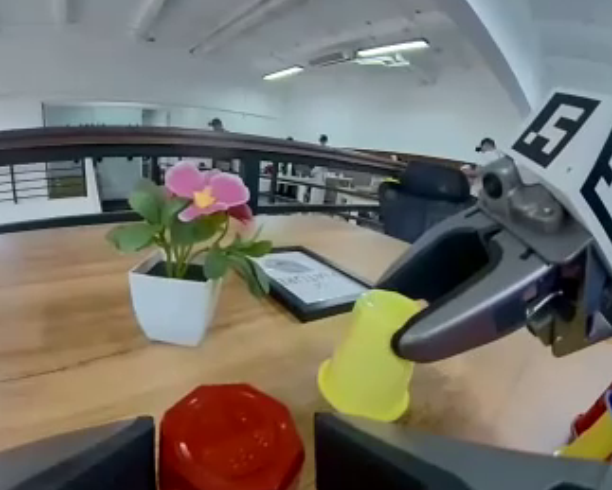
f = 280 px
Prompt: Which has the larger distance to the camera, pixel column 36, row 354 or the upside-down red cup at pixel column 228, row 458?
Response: pixel column 36, row 354

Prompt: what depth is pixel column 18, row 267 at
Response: approximately 27.5 centimetres

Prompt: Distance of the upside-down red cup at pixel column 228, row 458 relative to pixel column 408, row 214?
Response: approximately 137.8 centimetres

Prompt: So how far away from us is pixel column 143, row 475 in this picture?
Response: approximately 5.7 centimetres

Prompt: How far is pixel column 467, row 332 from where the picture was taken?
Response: approximately 15.3 centimetres

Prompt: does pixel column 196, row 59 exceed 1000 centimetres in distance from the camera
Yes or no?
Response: no

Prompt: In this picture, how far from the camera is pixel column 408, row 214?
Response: approximately 133.7 centimetres

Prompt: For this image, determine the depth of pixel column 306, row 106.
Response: approximately 581.6 centimetres

